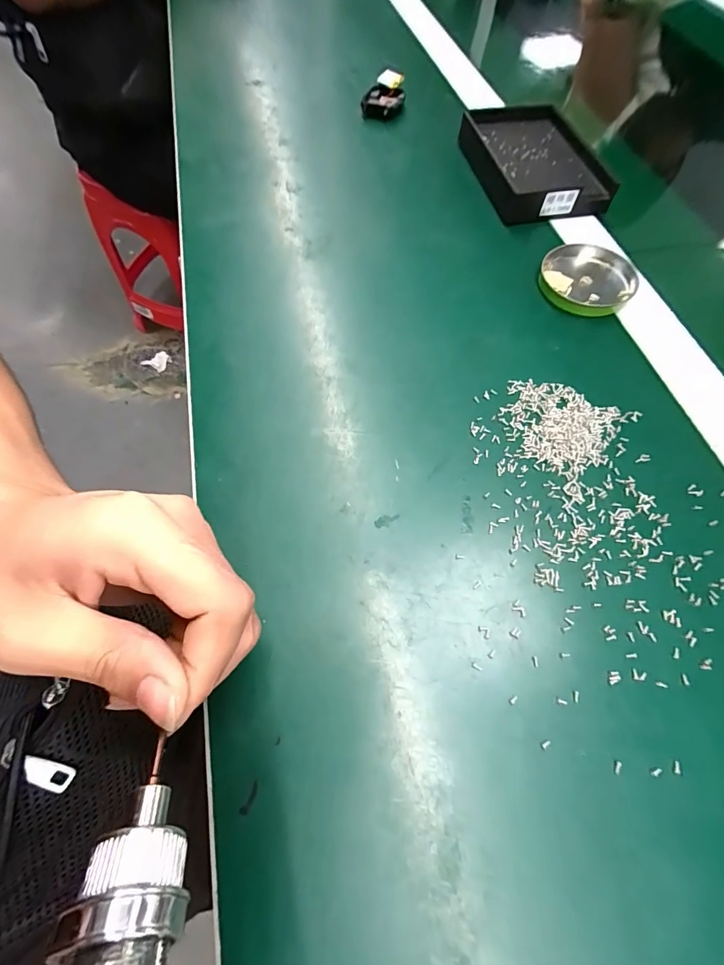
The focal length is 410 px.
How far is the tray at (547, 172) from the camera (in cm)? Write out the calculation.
Endpoints: (463, 115), (606, 210)
Physical size: about 15.2 cm
Apparent size = sqrt((606 - 463)^2 + (210 - 115)^2) = 172 px
Depth = focal length * physical size / apparent size = 410 * 15.2 / 172 = 36.2 cm
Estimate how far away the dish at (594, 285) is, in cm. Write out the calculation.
Endpoints: (537, 281), (639, 281)
Physical size: about 7.5 cm
Apparent size = 639 - 537 = 102 px
Depth = focal length * physical size / apparent size = 410 * 7.5 / 102 = 30.1 cm
